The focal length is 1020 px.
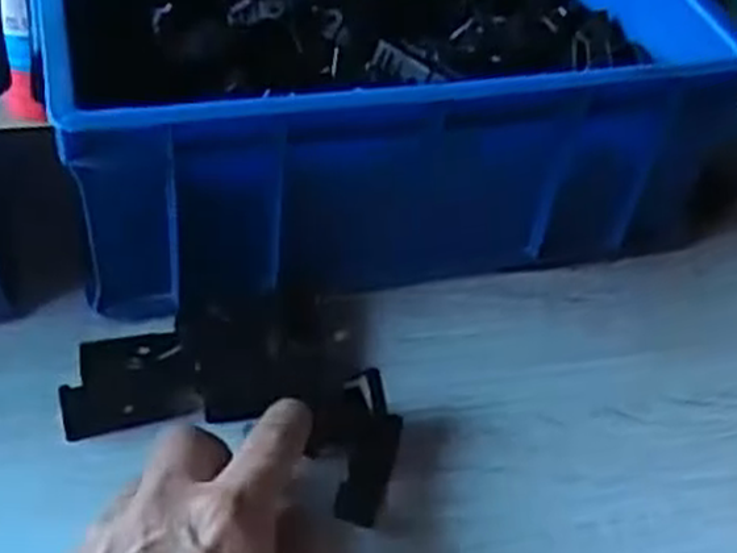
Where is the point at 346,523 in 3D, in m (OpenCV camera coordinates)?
(-0.009, 0.106, 0.435)

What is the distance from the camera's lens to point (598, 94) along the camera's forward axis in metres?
0.47

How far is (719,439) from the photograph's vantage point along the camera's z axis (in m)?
0.48

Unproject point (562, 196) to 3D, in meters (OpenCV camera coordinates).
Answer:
(0.101, -0.041, 0.531)

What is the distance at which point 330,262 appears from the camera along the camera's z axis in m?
0.51

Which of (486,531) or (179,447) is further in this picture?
(486,531)

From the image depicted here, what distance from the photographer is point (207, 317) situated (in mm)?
488

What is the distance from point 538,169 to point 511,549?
186 millimetres

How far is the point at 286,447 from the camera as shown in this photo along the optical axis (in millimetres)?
388

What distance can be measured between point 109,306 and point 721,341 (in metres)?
0.31

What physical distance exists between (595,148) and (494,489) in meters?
0.18

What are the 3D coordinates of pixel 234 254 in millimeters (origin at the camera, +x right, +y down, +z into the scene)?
(-66, -11, 498)

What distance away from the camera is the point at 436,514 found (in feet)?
1.46

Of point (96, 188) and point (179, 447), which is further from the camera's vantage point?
point (96, 188)

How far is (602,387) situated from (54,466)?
0.26 metres

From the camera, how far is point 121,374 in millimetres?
474

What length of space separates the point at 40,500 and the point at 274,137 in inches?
7.33

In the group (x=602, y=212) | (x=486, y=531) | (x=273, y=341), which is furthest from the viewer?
(x=602, y=212)

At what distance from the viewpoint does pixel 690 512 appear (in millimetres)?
458

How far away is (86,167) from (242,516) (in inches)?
6.75

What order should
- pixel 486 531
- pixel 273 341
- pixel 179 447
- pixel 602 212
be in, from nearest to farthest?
pixel 179 447 < pixel 486 531 < pixel 273 341 < pixel 602 212

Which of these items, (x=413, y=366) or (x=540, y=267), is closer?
(x=413, y=366)

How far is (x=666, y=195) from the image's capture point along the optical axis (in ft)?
1.83
